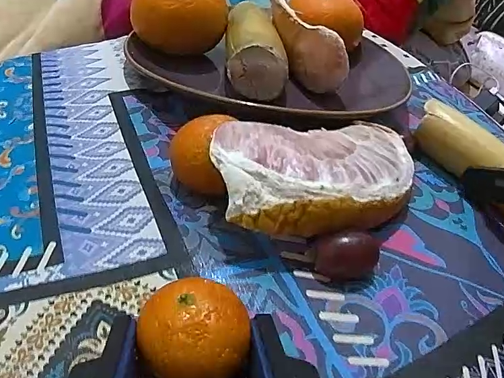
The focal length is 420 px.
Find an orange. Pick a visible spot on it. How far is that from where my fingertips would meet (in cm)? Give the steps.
Where the fingertips would meet: pixel (194, 330), depth ≈ 13.1 cm
Orange: pixel (192, 333), depth ≈ 10.3 cm
Ahead = object depth - fingertip depth = 10.3 - 13.1 = -2.8 cm
Right of the fingertips ≈ -0.1 cm
Down from the fingertips ≈ -0.6 cm
Total distance = √(ahead² + right² + down²) = √((-2.8)² + (-0.1)² + (-0.6)²) = 2.9 cm
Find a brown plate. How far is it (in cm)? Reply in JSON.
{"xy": [375, 87], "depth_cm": 25.1}
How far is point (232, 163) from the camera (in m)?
0.147
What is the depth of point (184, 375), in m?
0.103
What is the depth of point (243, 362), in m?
0.108
